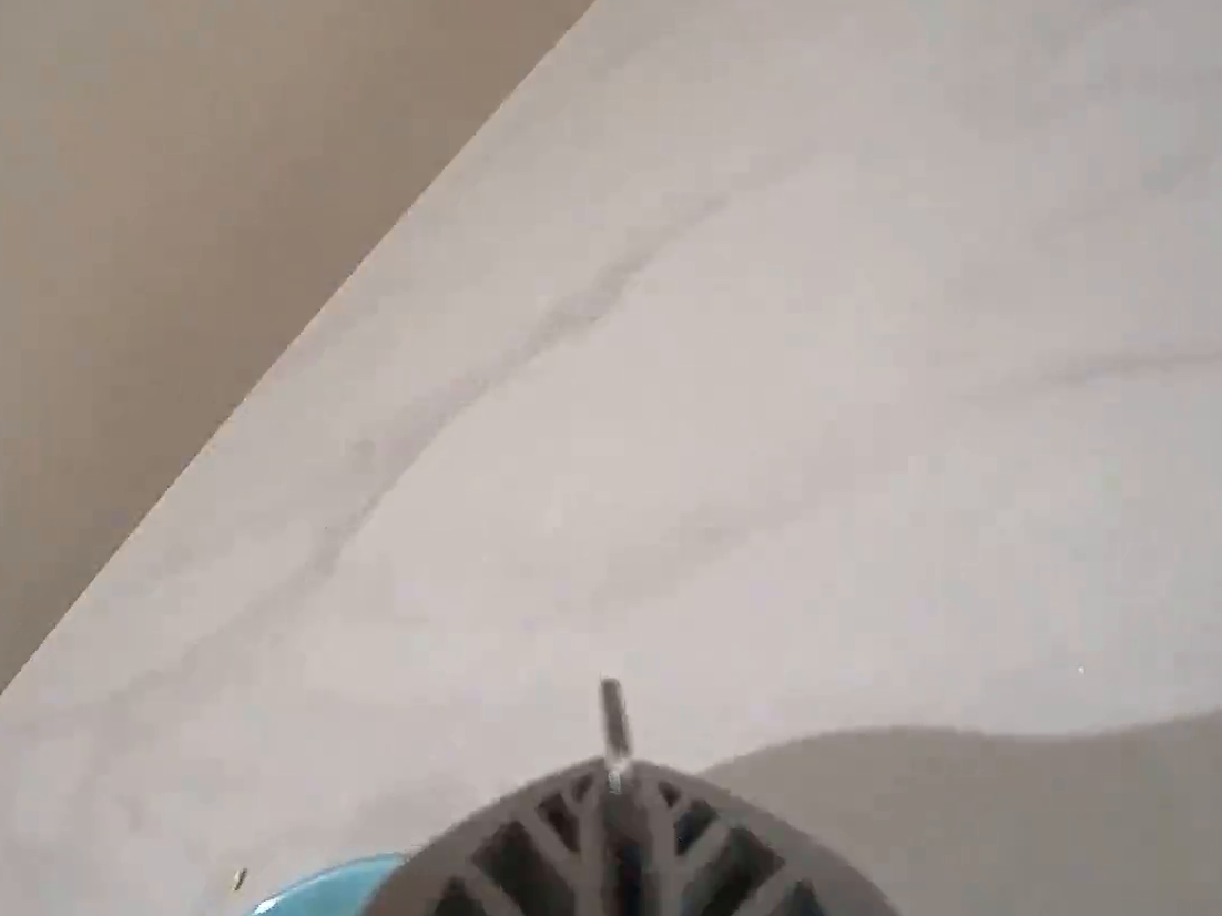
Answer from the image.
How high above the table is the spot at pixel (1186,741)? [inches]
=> 0.0
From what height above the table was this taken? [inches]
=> 6.1
